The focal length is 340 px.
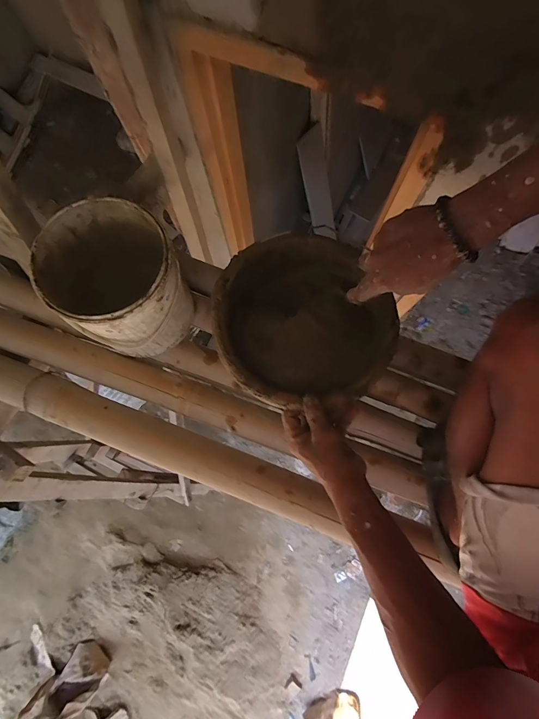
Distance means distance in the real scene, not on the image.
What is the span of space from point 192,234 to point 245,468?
0.711 m

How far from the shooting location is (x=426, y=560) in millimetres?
528

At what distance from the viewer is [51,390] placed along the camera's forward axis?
22.43 inches

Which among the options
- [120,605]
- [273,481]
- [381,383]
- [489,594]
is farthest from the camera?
[120,605]

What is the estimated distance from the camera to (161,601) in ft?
7.077

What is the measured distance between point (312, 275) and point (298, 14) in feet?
1.142

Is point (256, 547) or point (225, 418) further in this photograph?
point (256, 547)

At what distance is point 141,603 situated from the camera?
2.184 m

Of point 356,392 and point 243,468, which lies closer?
point 356,392

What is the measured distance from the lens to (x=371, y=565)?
350 mm

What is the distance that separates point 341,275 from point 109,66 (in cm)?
64.8

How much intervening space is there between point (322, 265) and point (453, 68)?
294 millimetres

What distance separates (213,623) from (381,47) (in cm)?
266.7

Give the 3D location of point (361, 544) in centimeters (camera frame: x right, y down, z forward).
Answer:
(9.7, 19.5, 35.8)

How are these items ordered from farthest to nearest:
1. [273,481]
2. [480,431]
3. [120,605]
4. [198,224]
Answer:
[120,605]
[198,224]
[273,481]
[480,431]

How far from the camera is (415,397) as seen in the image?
0.606 meters

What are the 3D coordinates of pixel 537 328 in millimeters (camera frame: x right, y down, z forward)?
(183, -21, 233)

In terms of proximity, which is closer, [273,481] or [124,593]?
[273,481]

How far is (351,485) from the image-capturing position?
0.382m

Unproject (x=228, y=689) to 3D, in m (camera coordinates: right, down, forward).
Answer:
(-0.256, 2.054, 2.120)

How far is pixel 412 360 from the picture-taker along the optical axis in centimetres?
62.6

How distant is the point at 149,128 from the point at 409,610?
87.6 cm

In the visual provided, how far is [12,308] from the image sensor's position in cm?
65.3
